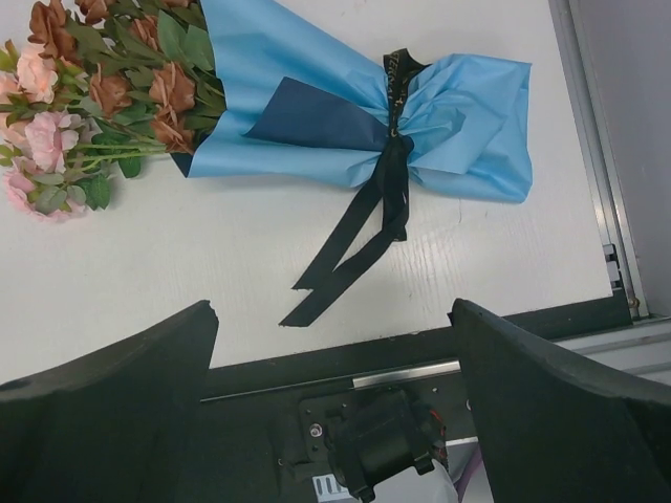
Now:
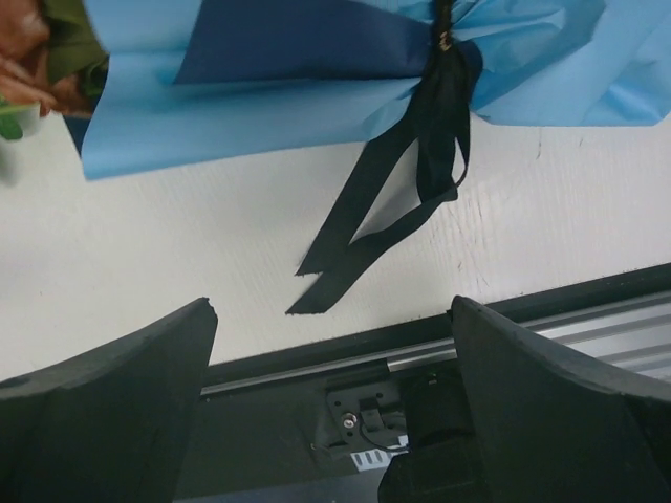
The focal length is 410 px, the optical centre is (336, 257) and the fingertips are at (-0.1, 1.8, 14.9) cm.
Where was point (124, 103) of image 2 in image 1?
[219, 139]
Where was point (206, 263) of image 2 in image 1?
[227, 275]
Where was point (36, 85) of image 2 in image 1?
[176, 128]
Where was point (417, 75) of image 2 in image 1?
[379, 150]
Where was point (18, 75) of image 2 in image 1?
[172, 119]
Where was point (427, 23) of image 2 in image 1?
[385, 125]
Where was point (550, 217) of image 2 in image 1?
[472, 263]
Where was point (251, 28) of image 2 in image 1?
[293, 108]
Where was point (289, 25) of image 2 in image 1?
[313, 111]
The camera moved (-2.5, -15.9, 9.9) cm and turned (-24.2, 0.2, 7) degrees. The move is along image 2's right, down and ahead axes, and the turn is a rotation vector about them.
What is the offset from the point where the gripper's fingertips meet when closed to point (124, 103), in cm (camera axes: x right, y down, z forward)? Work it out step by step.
In image 1: (219, 139)
Lens distortion: small
With the camera's turn undone = (219, 139) rotated by (24.2, -0.2, -7) degrees = (159, -68)
Parallax in y = -68 - 103 = -171 px
Pixels from centre = -68 - 257 = -325 px
Depth = (focal length * move down - pixels from centre * move ahead) / parallax = (410 * (-15.9) - (-325) * 9.9) / (-171) = (-6519 - (-3217.5)) / (-171) = -3301.5 / (-171) = 19.3 cm
Right of the camera = (x - centre x) * depth / focal length = (124 - 336) * 19.3 / 410 = -10.0 cm
Down from the camera = (y - centre y) * depth / focal length = (103 - 257) * 19.3 / 410 = -7.2 cm
Offset = (right, down, depth) - fingertips = (-10.0, -7.2, 19.3) - (-0.1, 1.8, 14.9) = (-9.9, -9.0, 4.4) cm
Between the fingers? no
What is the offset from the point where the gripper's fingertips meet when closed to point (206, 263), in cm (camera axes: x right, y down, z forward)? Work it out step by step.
In image 1: (227, 275)
Lens distortion: small
With the camera's turn undone = (227, 275) rotated by (24.2, -0.2, -7) degrees = (210, 109)
Parallax in y = 109 - 263 = -154 px
Pixels from centre = 109 - 257 = -148 px
Depth = (focal length * move down - pixels from centre * move ahead) / parallax = (410 * (-15.9) - (-148) * 9.9) / (-154) = (-6519 - (-1465.2)) / (-154) = -5053.8 / (-154) = 32.8 cm
Right of the camera = (x - centre x) * depth / focal length = (206 - 336) * 32.8 / 410 = -10.4 cm
Down from the camera = (y - centre y) * depth / focal length = (263 - 257) * 32.8 / 410 = 0.5 cm
Offset = (right, down, depth) - fingertips = (-10.4, 0.5, 32.8) - (-0.1, 1.8, 14.9) = (-10.3, -1.3, 17.9) cm
Between the fingers? no
